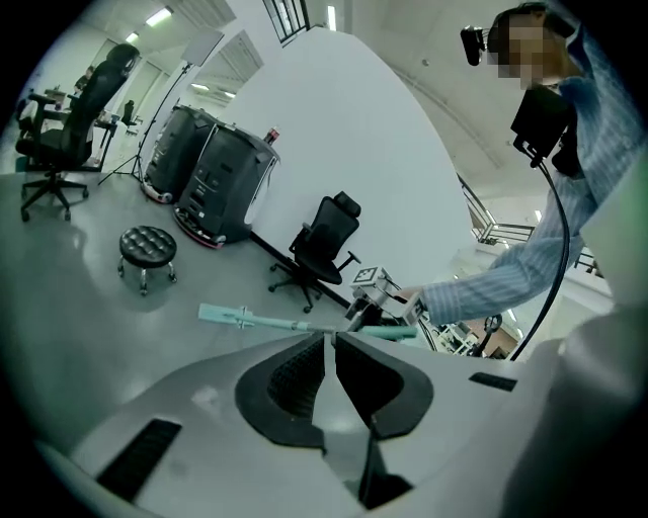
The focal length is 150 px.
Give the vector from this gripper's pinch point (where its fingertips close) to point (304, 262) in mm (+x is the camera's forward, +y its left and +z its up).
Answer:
(1162, 198, 25)

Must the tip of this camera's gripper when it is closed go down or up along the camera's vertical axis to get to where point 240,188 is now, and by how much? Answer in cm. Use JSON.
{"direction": "up", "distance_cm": 67.3}

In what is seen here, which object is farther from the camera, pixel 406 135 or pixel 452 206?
pixel 452 206

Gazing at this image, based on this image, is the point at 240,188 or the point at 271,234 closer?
the point at 240,188

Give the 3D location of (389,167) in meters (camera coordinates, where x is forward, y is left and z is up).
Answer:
(1.570, -0.734, 1.083)

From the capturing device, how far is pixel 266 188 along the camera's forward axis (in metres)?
1.535

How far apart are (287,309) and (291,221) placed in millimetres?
1024

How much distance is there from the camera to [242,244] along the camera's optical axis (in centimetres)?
166.6

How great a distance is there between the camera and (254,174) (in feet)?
3.972

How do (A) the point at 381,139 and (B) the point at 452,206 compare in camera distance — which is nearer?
(A) the point at 381,139

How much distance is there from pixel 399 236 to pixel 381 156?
99.2 cm

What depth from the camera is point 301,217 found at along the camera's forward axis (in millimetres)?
1762

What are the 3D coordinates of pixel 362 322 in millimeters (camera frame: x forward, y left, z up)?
(284, -71, -124)

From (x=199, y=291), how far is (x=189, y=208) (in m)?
0.816

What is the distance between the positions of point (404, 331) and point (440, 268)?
2.195 meters

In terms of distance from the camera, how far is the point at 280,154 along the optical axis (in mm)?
1566

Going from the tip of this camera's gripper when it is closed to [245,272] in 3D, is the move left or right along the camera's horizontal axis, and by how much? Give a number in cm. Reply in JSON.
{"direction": "left", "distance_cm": 76.4}

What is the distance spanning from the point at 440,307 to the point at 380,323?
125 millimetres

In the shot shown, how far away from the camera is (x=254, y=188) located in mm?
1347

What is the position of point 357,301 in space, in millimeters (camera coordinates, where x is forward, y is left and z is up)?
(305, -64, -88)

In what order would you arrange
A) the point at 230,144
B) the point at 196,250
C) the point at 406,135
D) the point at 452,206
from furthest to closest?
the point at 452,206, the point at 406,135, the point at 196,250, the point at 230,144

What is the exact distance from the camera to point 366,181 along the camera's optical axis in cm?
163.1

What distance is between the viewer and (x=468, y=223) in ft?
5.513

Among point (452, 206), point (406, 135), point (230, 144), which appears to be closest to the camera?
point (230, 144)

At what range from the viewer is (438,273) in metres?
1.881

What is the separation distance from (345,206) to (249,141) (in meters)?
1.138

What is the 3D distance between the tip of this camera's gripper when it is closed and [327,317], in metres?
1.604
